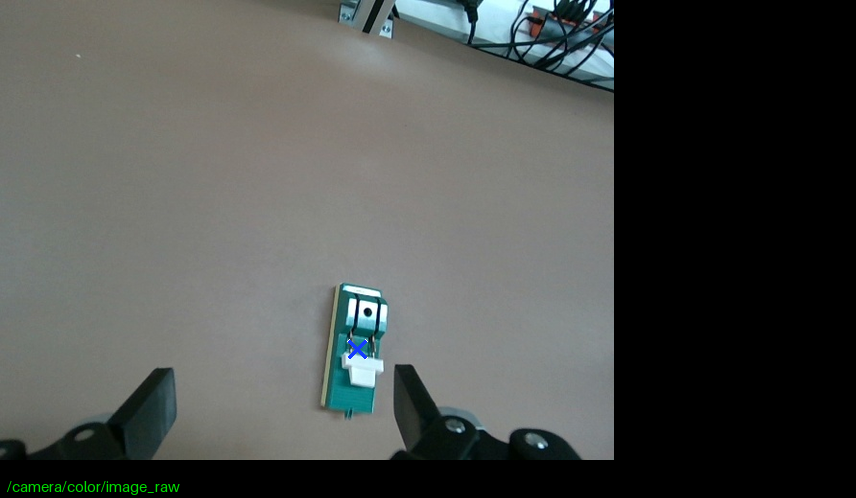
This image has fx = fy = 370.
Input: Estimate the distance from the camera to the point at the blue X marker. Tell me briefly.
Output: Estimated at 346 mm.
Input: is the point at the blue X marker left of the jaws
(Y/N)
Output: N.
